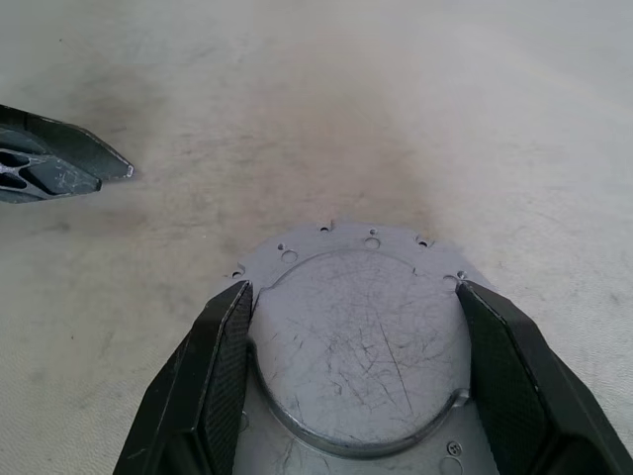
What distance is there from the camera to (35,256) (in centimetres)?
14.4

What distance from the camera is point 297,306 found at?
0.334 ft

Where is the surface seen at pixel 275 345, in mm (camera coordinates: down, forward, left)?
(27, 96, 9)

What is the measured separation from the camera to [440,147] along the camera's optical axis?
166mm

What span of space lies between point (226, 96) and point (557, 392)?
0.611ft

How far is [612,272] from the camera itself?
12.4cm

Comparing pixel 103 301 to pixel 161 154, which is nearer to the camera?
pixel 103 301

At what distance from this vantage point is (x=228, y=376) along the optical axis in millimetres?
80

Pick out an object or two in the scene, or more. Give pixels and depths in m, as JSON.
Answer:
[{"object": "lid", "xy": [360, 342], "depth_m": 0.094}]

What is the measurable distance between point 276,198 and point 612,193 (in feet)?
0.421

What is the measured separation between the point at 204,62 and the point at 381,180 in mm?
131

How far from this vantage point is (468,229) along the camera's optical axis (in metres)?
0.141

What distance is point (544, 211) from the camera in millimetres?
142

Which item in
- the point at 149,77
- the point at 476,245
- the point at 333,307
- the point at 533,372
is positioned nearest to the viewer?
the point at 533,372

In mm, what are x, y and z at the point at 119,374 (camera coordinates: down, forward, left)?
(41, 113, 57)

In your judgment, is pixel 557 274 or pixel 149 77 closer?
pixel 557 274

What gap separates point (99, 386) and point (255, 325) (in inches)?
2.07

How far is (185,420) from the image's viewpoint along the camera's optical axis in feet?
0.205
